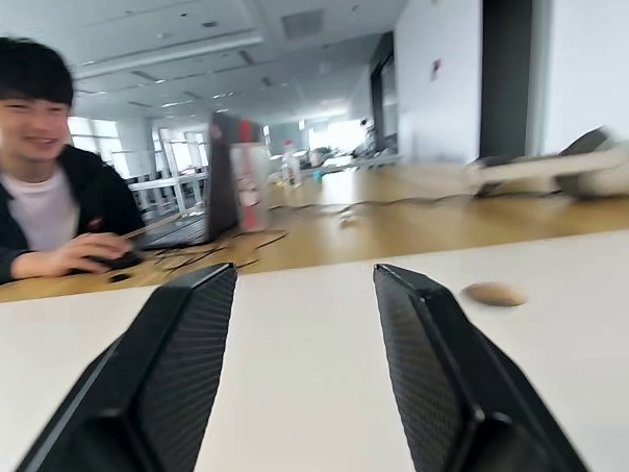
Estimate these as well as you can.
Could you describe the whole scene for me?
Two dark gripper fingers reach over a white surface, with a small brownish object lying on the right. Beyond it is a wooden-topped table with cables and a laptop, where a dark-haired person in a dark jacket sits smiling. The background is a large, bright office with windows, white walls and ceiling lights.
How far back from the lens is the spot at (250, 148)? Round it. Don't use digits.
sixty-four centimetres
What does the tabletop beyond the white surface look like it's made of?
Wood or a wood-look laminate
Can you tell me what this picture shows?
It shows a gripper's view over a white tabletop in an open office, with a smiling person using a computer mouse on the left.
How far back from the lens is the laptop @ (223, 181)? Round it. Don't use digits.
sixty-two centimetres
